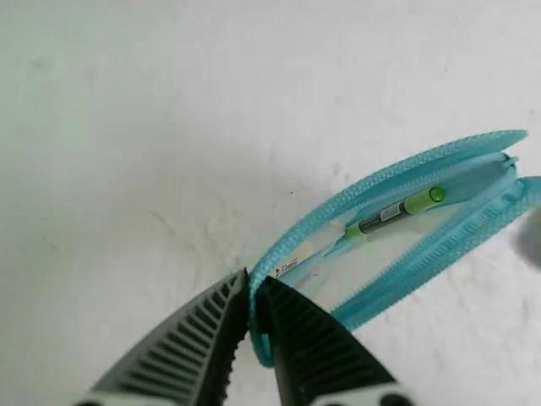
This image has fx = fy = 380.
Q: Estimate, in the real 3D scene, the distance from the point at 125,59 to the point at 435,75.
A: about 28.8 centimeters
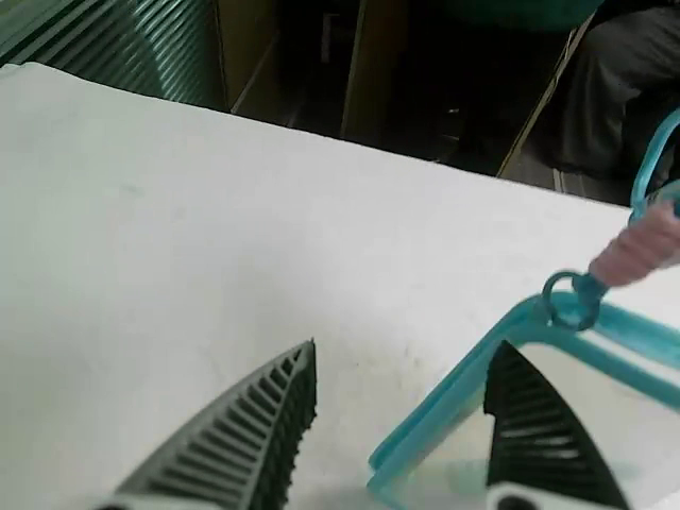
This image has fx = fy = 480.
Q: Estimate, in the real 3D scene, the distance from the point at 285,428 to the point at 160,420.
A: about 28.4 centimeters
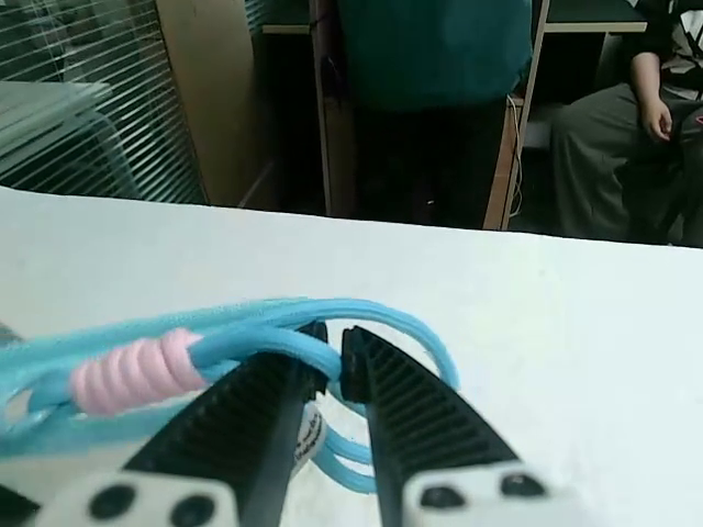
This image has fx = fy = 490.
Q: Estimate, in the real 3D scene, the distance from the table at 571,329 to the point at 386,293.
A: about 16.9 centimeters
